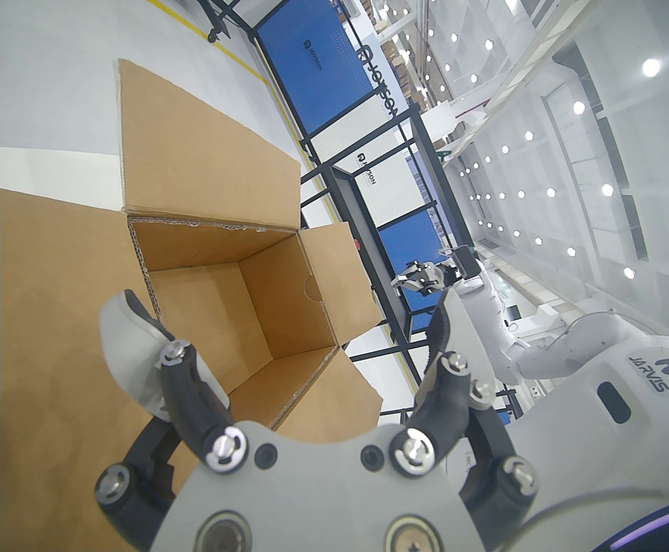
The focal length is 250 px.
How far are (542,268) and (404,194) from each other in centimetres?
445.4

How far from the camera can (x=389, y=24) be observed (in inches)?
139.74

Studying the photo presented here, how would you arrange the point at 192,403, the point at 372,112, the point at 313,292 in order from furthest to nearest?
the point at 372,112 → the point at 313,292 → the point at 192,403

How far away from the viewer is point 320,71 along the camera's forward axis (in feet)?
8.956

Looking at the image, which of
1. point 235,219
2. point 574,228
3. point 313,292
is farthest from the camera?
point 574,228

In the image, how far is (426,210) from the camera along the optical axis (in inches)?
105.23

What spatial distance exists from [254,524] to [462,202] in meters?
6.593

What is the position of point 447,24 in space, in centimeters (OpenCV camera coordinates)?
(220.8, -445.2, 398.0)

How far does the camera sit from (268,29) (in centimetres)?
280.4

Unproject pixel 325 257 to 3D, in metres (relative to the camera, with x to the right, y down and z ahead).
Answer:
(0.010, -0.044, 0.485)

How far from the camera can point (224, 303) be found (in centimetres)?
44.5

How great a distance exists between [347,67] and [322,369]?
335.4cm

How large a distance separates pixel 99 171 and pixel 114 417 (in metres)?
0.369

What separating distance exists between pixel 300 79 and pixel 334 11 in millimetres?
750

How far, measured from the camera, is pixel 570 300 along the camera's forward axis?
4.379m

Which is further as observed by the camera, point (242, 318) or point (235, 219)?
point (242, 318)

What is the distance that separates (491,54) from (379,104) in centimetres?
303.6

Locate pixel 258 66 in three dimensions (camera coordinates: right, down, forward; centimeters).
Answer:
(-70.2, -245.9, 275.5)

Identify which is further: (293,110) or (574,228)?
(574,228)

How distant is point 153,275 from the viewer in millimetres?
346

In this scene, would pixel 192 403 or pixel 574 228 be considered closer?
pixel 192 403

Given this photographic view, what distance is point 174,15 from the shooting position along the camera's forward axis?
5.575ft

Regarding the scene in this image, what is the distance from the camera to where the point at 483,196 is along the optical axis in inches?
210.76
